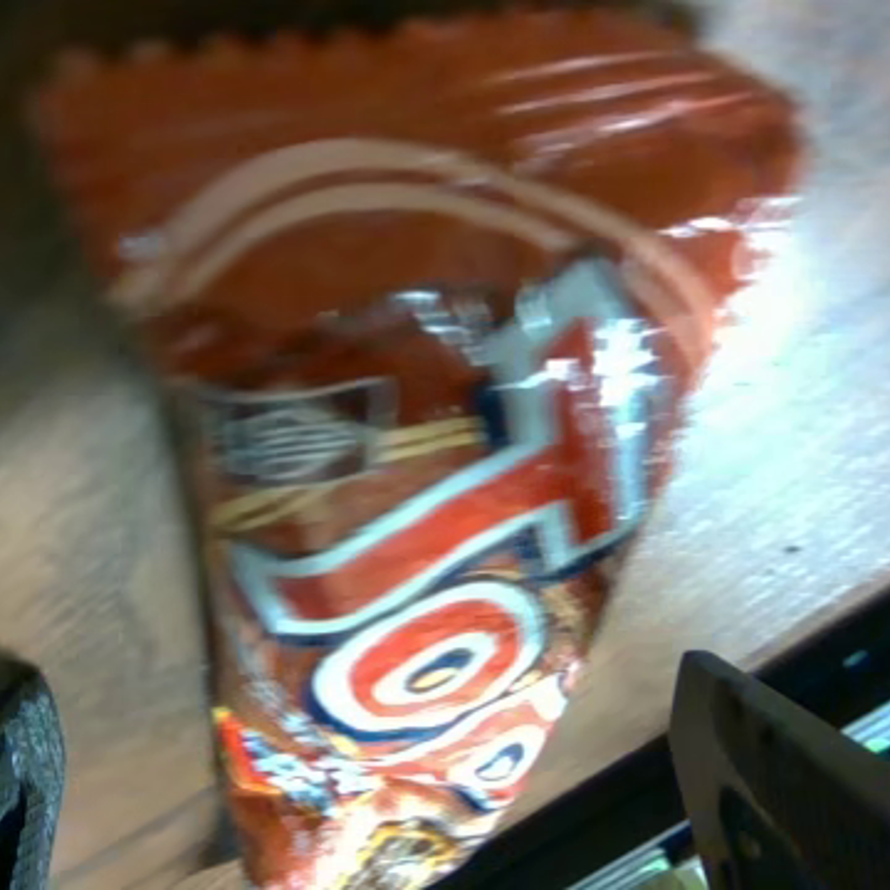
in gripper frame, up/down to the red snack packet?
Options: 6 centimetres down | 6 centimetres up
6 centimetres up
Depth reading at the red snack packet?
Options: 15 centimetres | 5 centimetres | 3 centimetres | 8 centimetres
5 centimetres
